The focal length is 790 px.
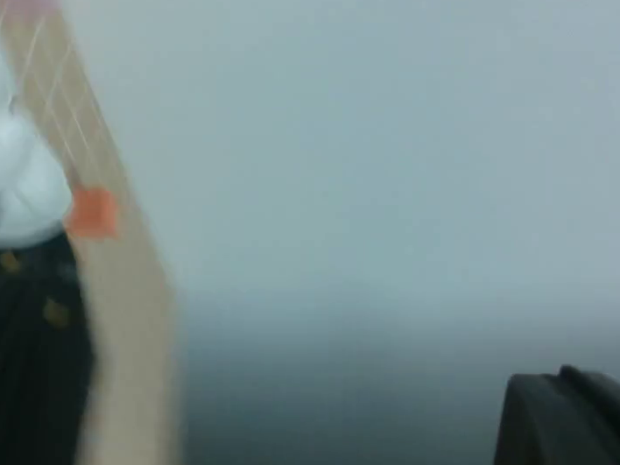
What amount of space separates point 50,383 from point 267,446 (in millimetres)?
601

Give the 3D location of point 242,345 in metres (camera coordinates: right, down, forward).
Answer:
(-0.088, 0.147, 1.021)

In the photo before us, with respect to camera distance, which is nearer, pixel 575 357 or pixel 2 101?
pixel 2 101

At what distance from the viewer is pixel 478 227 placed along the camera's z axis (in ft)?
2.817

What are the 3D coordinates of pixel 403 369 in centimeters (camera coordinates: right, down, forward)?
(11.8, 17.6, 102.1)

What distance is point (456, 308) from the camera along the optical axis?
945 mm

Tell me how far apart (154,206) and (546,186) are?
416 millimetres

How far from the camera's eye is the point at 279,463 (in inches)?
45.86

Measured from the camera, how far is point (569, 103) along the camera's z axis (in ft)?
2.462

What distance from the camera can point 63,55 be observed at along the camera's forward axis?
68.9 centimetres

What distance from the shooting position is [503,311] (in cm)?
94.1

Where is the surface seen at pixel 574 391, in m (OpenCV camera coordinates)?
(0.036, 0.021, 0.110)

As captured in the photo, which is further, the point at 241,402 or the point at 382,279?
the point at 241,402

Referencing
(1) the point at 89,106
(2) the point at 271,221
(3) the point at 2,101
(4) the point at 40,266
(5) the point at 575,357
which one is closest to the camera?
(3) the point at 2,101

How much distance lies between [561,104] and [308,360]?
0.459m

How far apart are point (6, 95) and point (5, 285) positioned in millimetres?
128

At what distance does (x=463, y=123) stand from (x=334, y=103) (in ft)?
0.405

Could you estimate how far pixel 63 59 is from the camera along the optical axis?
0.689 meters

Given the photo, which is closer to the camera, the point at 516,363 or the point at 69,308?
the point at 69,308

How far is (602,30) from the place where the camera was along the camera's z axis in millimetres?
700

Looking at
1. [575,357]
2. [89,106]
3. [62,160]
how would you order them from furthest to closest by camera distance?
[575,357] > [89,106] > [62,160]

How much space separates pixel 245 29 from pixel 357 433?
0.628m

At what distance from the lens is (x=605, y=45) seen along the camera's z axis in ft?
2.326
